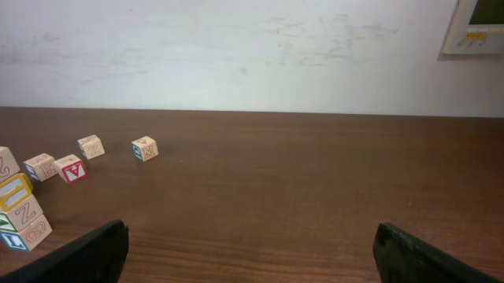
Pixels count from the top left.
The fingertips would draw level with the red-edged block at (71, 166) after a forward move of 267 mm.
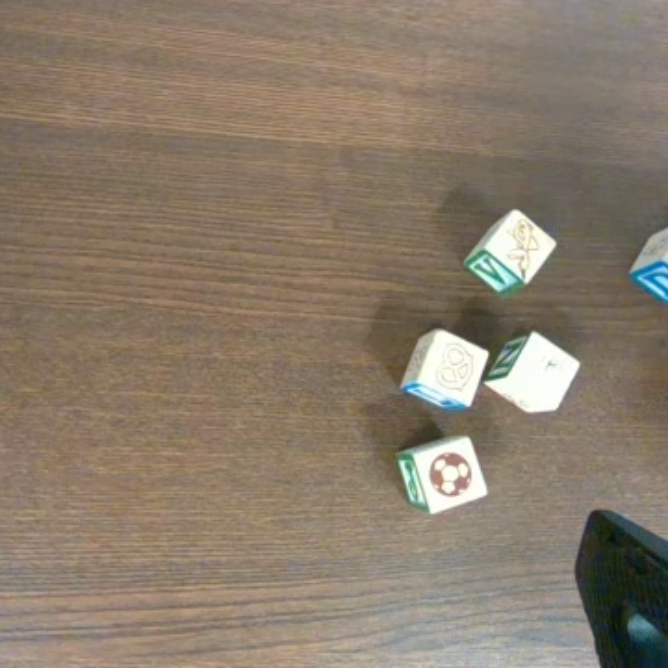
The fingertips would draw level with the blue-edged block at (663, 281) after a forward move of 252 mm.
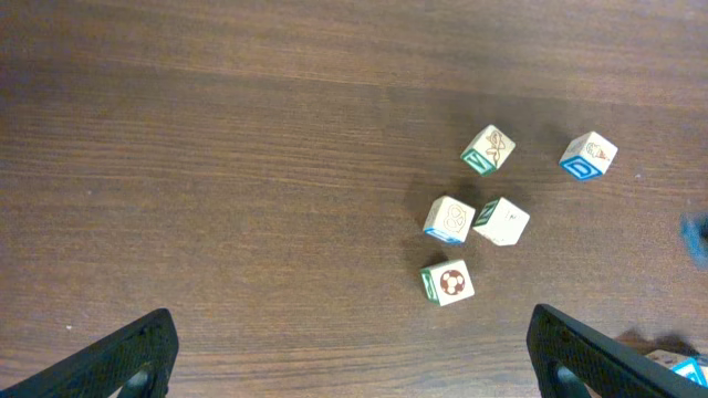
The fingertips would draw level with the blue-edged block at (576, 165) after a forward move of 252 mm.
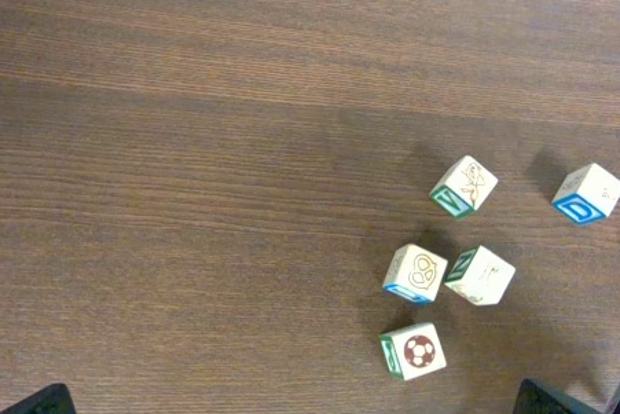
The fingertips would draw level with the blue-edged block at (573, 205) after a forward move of 252 mm.
